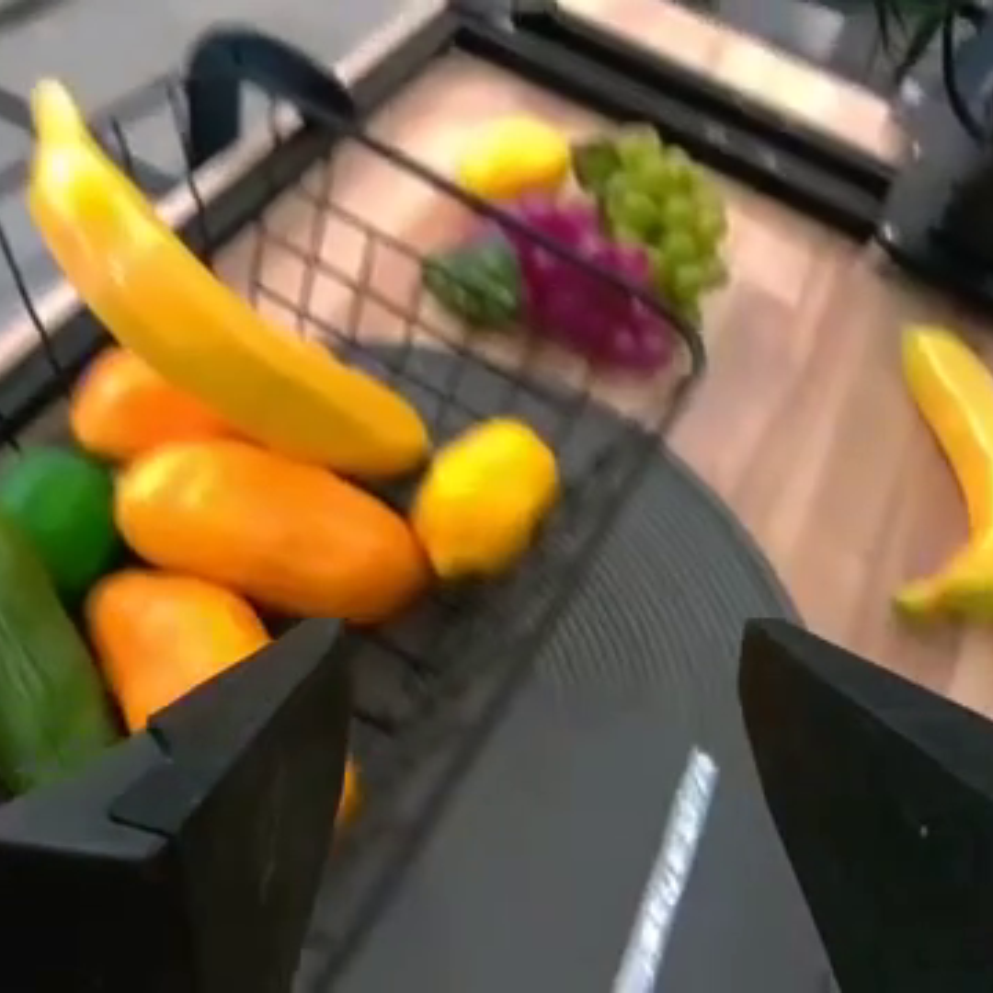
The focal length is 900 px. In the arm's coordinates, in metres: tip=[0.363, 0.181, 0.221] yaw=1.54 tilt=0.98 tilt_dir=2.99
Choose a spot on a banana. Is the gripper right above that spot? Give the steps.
Banana: at (216, 304)
Spot straight below the gripper: (389, 960)
Offset right in the image ≈ -0.077 m
Offset up in the image ≈ 0.169 m
Image right, in the arm's axes = (cos(yaw), sin(yaw)) = (cos(1.54), sin(1.54)) = (0.031, 1.000)
Image up, in the arm's axes = (-sin(yaw), cos(yaw)) = (-1.000, 0.031)
Move = offset right × image right + offset up × image up = -0.077 × (0.031, 1.000) + 0.169 × (-1.000, 0.031) = (-0.171, -0.072) m
New position = tip + move = (0.363, 0.181) + (-0.171, -0.072) = (0.192, 0.109) m
Distance to move = √((-0.171)² + (-0.072)²) = 0.186 m
Lined up (within 0.02 m)? 0.186 ≥ 0.02, so no
